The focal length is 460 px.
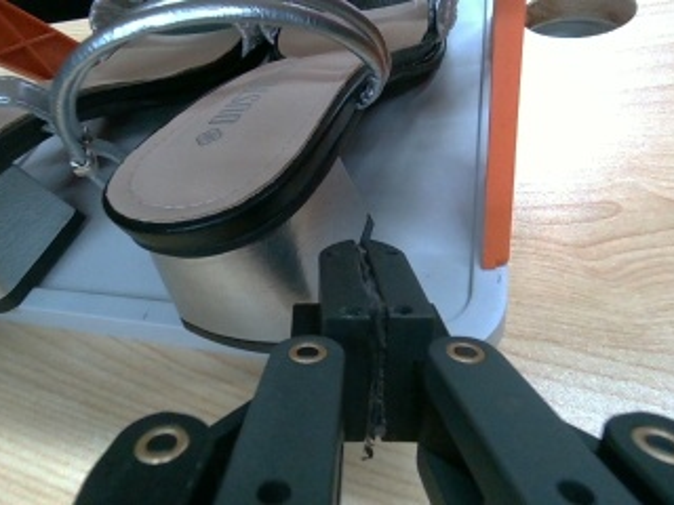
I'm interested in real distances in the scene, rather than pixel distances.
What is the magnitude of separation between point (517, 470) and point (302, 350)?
3.4cm

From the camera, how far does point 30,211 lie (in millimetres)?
165

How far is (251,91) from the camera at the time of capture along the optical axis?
0.423ft

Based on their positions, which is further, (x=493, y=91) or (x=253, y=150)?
(x=493, y=91)

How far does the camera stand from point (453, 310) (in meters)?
0.128

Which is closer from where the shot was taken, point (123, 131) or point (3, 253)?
point (3, 253)

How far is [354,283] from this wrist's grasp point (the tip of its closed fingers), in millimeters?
28

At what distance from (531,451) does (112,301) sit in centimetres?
14.3

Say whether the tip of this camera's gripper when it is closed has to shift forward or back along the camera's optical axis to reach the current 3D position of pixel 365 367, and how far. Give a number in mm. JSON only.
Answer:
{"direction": "back", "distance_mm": 37}

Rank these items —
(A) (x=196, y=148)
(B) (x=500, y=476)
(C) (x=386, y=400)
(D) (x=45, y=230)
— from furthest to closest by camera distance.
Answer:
(D) (x=45, y=230), (A) (x=196, y=148), (C) (x=386, y=400), (B) (x=500, y=476)

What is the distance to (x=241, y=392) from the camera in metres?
0.135

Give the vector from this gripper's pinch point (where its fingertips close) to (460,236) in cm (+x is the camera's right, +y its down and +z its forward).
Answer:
(3.4, -1.1, 3.0)

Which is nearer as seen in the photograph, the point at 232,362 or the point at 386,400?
the point at 386,400

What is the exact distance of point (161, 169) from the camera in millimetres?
95

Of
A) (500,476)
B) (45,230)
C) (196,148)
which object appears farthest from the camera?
(45,230)

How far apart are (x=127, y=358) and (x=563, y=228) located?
15.0 centimetres

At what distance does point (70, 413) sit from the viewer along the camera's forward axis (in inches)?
5.66

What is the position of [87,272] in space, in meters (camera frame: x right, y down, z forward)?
(-0.095, 0.008, 0.170)

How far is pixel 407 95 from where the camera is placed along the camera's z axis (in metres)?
0.194

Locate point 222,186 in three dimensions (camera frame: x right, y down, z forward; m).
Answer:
(-0.022, -0.013, 0.087)

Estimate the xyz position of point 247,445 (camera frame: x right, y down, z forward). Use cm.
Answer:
(-1.0, 2.2, 5.2)

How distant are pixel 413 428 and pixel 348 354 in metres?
0.016

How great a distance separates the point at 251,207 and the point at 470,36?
0.173 m

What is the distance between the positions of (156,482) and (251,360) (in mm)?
94

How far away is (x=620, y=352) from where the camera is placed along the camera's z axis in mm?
121

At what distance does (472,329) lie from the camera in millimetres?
121

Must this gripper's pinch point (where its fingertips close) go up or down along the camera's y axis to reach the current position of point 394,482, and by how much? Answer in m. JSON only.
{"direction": "down", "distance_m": 0.051}
